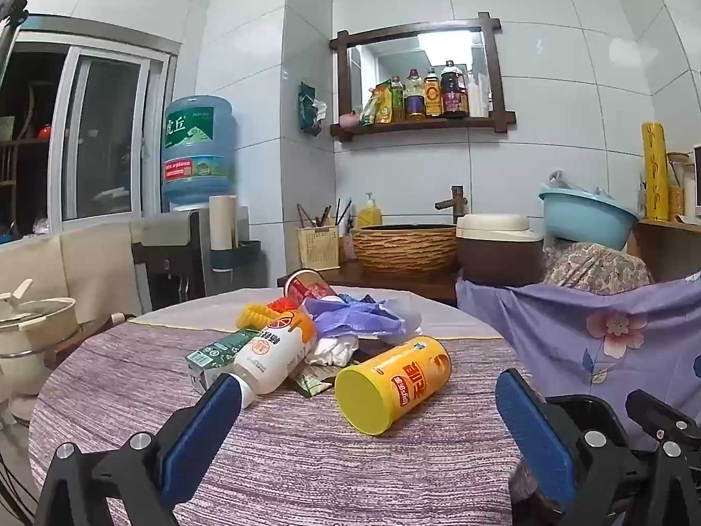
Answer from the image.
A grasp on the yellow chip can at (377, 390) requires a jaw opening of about 61 mm.
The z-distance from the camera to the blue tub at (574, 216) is 750 mm.
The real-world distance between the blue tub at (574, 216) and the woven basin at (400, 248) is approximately 526 mm.
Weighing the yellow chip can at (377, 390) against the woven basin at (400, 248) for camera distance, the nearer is the yellow chip can.
